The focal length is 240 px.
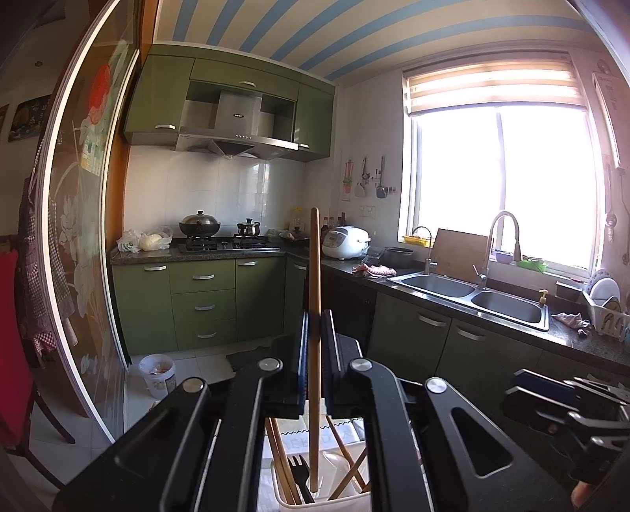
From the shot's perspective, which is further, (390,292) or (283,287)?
(283,287)

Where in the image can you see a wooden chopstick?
(313, 355)

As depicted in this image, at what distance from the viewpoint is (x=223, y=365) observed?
1.54 metres

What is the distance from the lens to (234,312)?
166.2cm

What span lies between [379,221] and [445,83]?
3.982 ft

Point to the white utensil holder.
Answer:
[326, 502]

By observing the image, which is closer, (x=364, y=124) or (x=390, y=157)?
(x=390, y=157)

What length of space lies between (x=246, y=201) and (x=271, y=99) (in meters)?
0.95

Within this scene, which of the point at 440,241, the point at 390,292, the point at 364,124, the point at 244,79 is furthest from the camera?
the point at 364,124

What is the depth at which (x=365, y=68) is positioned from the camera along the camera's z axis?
1.55 metres

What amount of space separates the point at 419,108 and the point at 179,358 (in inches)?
101.40

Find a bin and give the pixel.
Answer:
(157, 375)

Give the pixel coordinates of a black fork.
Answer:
[299, 472]

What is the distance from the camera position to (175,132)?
1297 mm

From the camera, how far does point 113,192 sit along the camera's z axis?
1179 mm

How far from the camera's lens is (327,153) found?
2044 mm

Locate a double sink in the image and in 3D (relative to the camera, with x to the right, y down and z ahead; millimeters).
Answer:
(472, 295), at (733, 171, 931)

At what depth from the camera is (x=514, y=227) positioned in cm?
79.8

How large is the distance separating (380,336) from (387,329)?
0.06 m

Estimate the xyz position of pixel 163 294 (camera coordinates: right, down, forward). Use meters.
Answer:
(-0.964, 0.231, 1.345)

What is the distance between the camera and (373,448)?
4.6cm

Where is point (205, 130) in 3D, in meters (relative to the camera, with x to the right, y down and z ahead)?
(-0.744, -0.881, 1.389)
